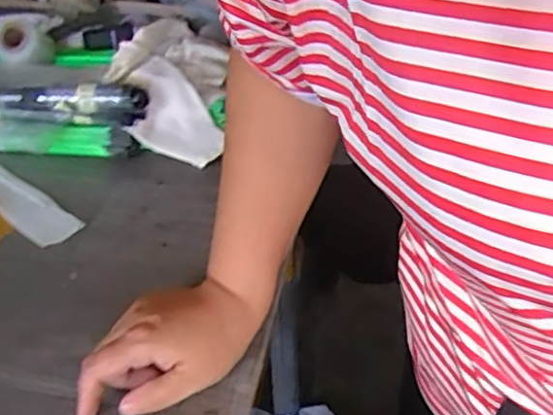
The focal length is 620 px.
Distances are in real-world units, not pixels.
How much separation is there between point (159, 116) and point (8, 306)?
0.790ft

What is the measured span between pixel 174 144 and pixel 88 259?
15.7 cm

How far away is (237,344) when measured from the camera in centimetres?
40.7

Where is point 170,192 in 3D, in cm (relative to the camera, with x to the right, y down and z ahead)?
(-10.1, -1.4, 59.3)

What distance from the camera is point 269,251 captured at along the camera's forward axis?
0.429 metres

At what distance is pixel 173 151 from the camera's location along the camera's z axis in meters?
0.622

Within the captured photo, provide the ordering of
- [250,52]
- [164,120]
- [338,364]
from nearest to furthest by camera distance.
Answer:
[250,52], [164,120], [338,364]

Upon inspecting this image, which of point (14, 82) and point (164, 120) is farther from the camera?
point (14, 82)

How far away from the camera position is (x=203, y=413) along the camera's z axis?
1.317 ft

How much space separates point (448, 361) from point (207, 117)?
1.103 ft

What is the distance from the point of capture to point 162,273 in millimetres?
506

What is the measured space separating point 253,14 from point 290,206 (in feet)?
0.469

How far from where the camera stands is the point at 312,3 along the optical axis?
0.809 ft

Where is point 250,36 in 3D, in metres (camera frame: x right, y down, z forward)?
(-0.015, -0.097, 0.354)

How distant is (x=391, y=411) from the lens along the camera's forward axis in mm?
1300

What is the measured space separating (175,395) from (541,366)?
228 millimetres

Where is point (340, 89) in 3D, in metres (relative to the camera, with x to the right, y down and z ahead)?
(0.027, -0.050, 0.261)

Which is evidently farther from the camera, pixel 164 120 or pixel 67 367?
pixel 164 120

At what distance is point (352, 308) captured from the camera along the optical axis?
1.370m

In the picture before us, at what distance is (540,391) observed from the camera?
0.306 meters

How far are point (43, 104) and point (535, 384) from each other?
20.16 inches

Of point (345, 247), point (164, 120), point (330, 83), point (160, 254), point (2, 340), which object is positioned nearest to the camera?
point (330, 83)

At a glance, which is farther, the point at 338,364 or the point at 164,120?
the point at 338,364
